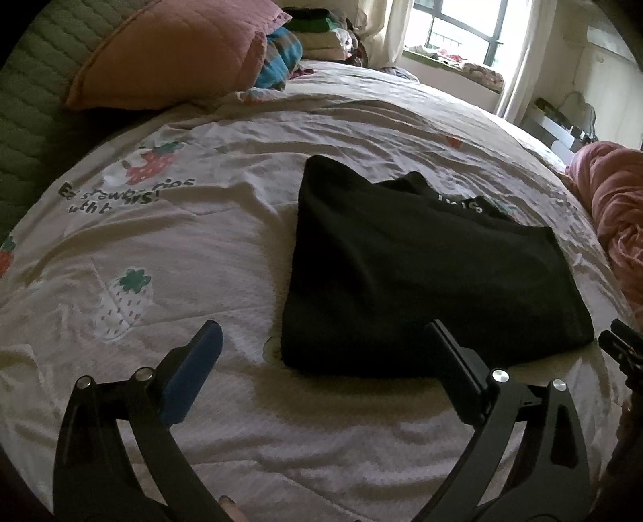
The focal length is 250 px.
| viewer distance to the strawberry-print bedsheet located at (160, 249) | 20.3 cm |
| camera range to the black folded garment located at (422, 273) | 20.0 cm |
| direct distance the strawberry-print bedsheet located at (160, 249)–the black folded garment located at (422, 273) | 24.3 cm |
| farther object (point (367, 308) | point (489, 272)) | Point (489, 272) |
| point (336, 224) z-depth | 22.5 cm |
